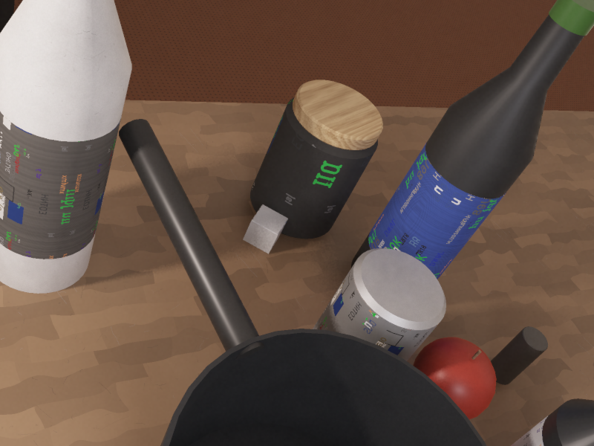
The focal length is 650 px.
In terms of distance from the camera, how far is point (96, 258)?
52.8 cm

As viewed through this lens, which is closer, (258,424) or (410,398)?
(410,398)

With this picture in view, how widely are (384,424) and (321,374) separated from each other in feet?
0.19

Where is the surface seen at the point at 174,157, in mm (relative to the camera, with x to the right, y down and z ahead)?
(-121, -64, 645)

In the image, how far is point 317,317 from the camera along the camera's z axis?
569 mm

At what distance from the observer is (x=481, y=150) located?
19.07 inches

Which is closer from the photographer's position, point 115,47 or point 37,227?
point 115,47

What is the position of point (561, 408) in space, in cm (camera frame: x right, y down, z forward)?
(17.7, 12.4, 43.9)

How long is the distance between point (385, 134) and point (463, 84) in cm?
205.8

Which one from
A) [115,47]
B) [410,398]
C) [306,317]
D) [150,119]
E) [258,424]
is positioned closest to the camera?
[115,47]

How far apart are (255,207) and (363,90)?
185.4 cm

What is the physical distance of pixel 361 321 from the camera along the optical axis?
458 millimetres

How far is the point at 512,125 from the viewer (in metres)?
0.48

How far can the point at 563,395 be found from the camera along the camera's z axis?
0.61m

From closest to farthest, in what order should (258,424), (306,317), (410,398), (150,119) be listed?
1. (410,398)
2. (258,424)
3. (306,317)
4. (150,119)

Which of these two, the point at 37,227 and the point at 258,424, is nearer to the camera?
the point at 37,227

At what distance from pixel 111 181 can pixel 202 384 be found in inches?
11.29

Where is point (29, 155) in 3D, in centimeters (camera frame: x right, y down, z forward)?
(-16.2, -4.1, 39.6)

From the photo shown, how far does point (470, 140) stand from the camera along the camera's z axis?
0.49m

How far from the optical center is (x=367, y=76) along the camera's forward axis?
8.136ft

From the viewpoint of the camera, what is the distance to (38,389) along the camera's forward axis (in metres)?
0.44

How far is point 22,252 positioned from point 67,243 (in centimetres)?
3.0

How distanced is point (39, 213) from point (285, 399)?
208mm
